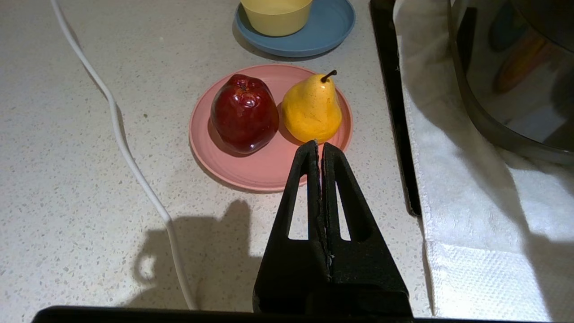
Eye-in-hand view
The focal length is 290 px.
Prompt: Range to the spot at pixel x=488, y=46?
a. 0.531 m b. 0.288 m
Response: b.

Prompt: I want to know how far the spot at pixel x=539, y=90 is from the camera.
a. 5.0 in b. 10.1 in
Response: b.

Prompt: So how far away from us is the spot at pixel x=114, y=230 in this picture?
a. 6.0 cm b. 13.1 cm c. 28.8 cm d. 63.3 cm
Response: c.

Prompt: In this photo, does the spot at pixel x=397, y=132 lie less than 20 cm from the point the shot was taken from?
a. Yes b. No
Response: b.

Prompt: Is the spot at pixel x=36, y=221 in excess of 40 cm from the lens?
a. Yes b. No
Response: b.

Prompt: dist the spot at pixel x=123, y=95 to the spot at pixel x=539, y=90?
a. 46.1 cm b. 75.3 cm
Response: a.

